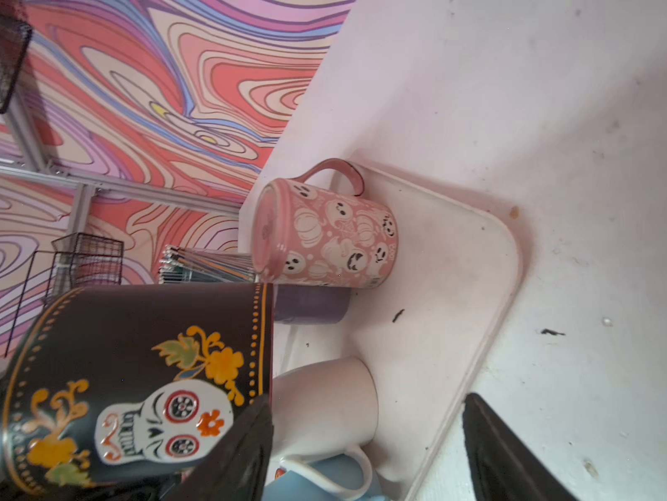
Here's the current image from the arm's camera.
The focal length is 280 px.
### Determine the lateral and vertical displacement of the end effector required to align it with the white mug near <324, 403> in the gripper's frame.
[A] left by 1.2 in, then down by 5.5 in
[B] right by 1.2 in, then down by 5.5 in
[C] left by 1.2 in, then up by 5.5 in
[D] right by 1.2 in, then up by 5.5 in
A

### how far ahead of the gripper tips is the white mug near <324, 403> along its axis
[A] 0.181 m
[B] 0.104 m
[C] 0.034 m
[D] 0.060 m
B

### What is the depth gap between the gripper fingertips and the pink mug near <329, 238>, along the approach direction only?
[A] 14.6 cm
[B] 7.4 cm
A

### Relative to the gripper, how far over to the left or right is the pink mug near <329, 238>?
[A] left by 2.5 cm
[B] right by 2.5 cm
A

